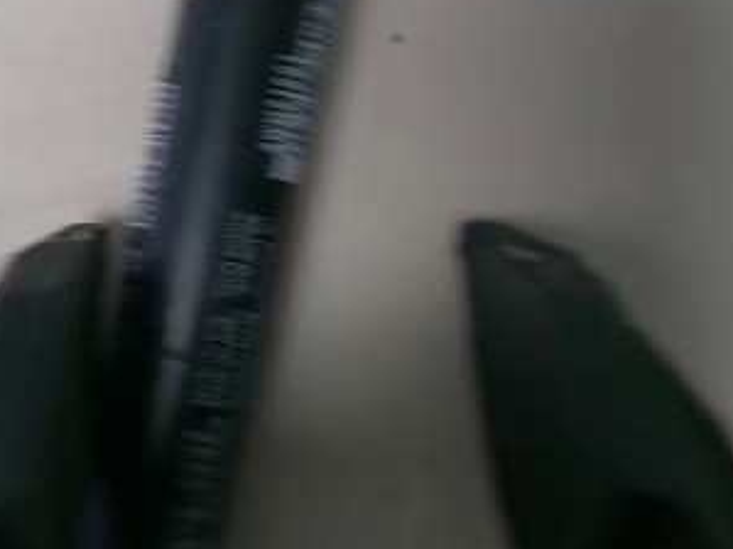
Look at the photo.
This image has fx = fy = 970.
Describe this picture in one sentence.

A blurry close-up shows a dark pen or marker with pale printed writing beside the left of two dark gripper fingers, over a plain light surface.

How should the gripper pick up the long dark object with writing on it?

Center it between the fingers, then close gently across its narrow width.

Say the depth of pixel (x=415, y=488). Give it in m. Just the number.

0.128

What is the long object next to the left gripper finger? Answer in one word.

Pen

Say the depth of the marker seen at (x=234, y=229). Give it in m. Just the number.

0.113

